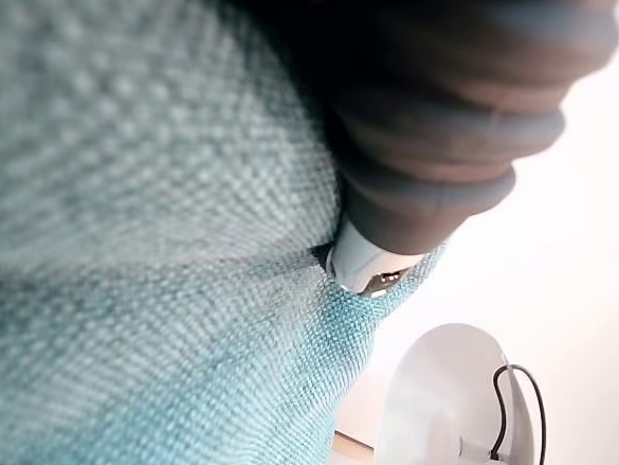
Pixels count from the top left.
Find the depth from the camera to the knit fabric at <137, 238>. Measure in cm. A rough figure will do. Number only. 7
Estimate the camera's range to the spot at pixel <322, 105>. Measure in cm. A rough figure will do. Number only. 7
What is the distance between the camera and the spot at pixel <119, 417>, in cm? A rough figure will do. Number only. 8
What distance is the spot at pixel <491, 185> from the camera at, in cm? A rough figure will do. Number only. 7
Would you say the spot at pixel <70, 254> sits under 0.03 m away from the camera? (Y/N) N.
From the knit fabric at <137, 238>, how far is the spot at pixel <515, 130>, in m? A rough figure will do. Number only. 0.08
